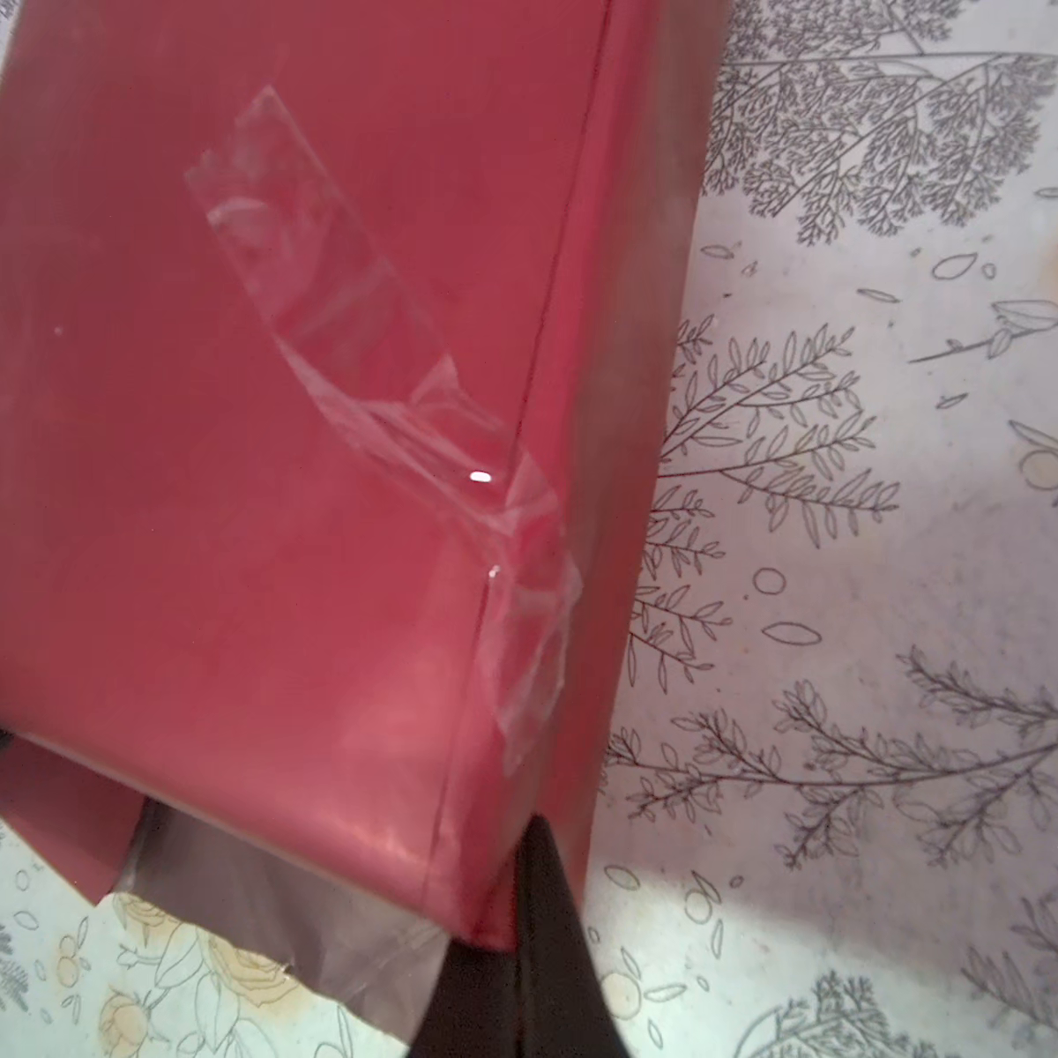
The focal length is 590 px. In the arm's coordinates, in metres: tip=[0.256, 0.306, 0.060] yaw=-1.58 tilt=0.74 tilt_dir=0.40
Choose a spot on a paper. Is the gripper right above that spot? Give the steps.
Paper: at (232, 459)
Where the gripper would land: (514, 853)
Error right in the image ≈ -0.037 m
Error up in the image ≈ 0.057 m
Image right, in the arm's axes = (cos(yaw), sin(yaw)) = (cos(-1.58), sin(-1.58)) = (-0.009, -1.000)
Image up, in the arm's axes = (-sin(yaw), cos(yaw)) = (1.000, -0.009)
Move = error right × image right + error up × image up = -0.037 × (-0.009, -1.000) + 0.057 × (1.000, -0.009) = (0.057, 0.036) m
Target = tip + move = (0.256, 0.306) + (0.057, 0.036) = (0.313, 0.342) m
Distance to move = √(0.057² + 0.036²) = 0.067 m
Lined up (within 0.02 m)? 0.067 ≥ 0.02, so no
